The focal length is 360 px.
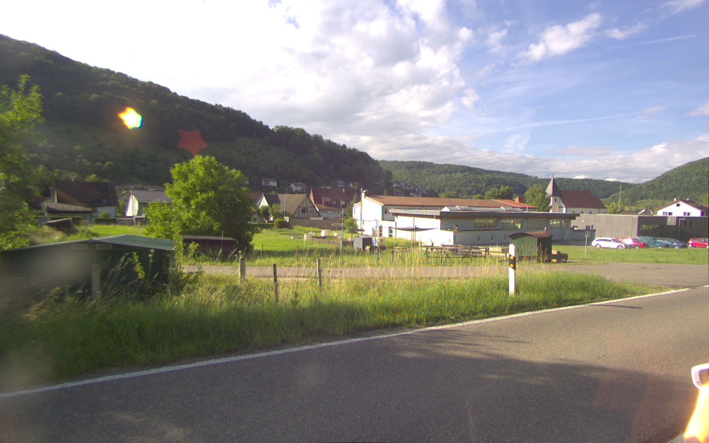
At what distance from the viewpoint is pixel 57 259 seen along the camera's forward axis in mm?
6217

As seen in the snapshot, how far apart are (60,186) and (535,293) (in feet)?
300

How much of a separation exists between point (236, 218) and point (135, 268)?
89.8ft

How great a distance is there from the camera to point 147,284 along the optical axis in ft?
20.5

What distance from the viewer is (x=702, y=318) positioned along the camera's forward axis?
239 inches

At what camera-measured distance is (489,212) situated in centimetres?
5943

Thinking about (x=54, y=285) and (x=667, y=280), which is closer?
(x=54, y=285)

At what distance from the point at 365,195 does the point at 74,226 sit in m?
48.5

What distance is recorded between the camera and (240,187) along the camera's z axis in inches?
1463

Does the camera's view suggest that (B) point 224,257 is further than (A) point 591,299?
Yes

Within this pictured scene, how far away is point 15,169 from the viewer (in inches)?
224

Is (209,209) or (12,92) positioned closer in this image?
(12,92)

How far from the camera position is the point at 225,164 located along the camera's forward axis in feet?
120

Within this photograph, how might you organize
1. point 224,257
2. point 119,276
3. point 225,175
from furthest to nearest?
point 225,175
point 224,257
point 119,276

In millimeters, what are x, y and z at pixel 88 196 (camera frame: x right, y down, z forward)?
(-54961, -5372, 74357)

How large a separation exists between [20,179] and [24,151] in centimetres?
55

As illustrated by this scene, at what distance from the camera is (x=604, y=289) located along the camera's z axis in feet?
26.9

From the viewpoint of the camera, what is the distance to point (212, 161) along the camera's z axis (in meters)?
33.8

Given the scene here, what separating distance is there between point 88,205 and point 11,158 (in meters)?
82.0

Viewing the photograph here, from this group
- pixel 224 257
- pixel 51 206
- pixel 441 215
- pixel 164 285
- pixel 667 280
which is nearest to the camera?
pixel 164 285

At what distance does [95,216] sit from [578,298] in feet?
257

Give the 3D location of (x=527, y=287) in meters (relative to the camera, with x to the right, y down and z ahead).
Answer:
(3.58, 1.28, 7.65)

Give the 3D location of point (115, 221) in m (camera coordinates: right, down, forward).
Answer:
(-45.29, -0.44, 67.96)
